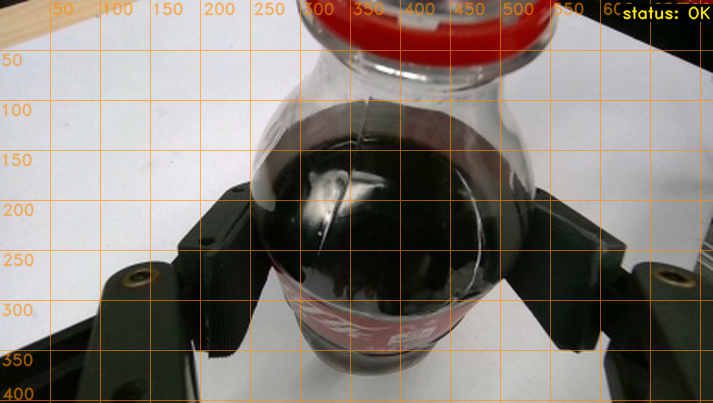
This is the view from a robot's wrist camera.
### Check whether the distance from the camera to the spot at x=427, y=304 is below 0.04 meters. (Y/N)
N

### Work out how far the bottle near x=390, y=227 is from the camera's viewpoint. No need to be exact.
I'd estimate 0.07 meters.

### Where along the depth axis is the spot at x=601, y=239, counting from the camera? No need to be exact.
Depth: 0.07 meters.

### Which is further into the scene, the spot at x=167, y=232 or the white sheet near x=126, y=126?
The white sheet near x=126, y=126, by depth.

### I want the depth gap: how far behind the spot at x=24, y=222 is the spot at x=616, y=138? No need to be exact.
It's 0.09 meters deeper.

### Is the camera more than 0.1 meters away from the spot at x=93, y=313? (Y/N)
Y

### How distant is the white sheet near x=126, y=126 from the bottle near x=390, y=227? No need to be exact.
roughly 0.26 meters

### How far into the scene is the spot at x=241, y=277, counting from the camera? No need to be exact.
0.08 meters from the camera.

